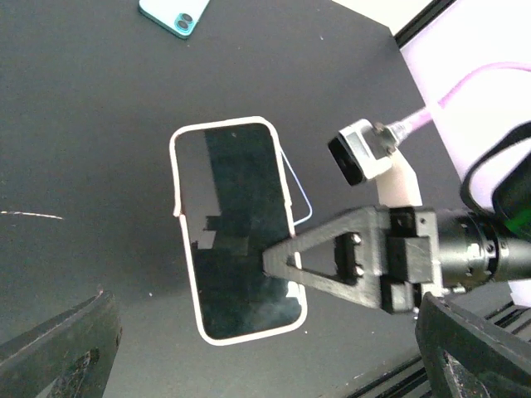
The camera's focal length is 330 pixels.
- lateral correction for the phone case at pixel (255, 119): Left
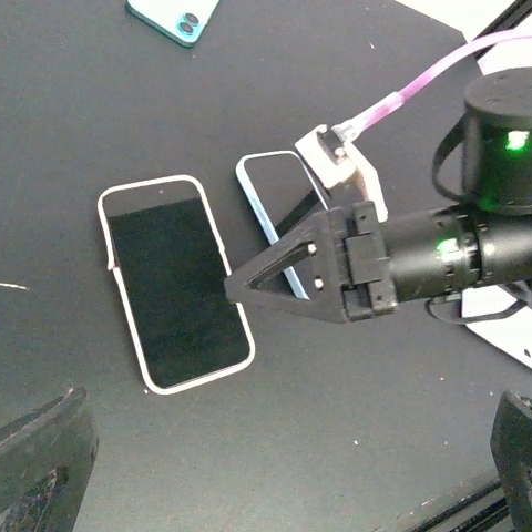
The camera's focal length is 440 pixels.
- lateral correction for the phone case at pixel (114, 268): Left
